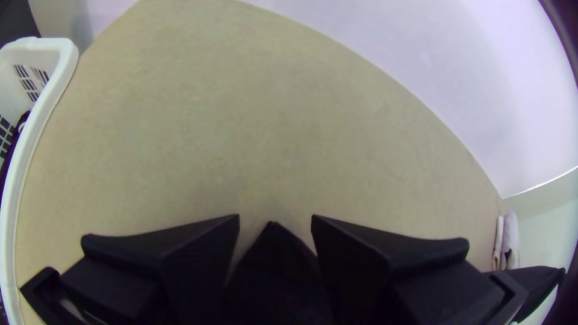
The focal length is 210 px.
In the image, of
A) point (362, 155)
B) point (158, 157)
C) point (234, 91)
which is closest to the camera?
point (158, 157)

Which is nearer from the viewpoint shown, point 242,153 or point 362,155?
point 242,153

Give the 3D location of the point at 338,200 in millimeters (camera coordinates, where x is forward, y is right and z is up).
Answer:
(146, 46, -25)

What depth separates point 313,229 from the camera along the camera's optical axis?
102 millimetres

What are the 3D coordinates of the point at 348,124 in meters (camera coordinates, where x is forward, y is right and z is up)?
(0.171, 0.064, 0.037)

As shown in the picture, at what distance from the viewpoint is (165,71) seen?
0.13 metres

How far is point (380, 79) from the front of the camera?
21.4 cm

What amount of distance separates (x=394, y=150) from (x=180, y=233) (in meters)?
0.20

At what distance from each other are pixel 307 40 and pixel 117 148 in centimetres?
20.2

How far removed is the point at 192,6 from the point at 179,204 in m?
0.20

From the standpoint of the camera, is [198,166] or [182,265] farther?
[198,166]

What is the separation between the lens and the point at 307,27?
0.20 meters

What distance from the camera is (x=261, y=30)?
173 millimetres

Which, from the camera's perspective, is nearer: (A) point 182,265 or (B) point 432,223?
(A) point 182,265

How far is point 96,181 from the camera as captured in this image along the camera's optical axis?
9.5 centimetres

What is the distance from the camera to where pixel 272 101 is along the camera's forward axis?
152 millimetres

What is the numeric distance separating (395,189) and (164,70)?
0.22 m

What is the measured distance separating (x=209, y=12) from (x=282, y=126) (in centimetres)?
14.6

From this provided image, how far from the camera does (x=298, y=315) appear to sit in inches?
4.09

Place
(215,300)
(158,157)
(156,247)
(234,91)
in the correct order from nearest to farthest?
(156,247)
(215,300)
(158,157)
(234,91)

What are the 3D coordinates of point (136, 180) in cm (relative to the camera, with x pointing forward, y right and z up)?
(10.5, -8.3, -0.8)

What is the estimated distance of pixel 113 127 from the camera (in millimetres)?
107

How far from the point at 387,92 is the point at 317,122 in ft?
0.41
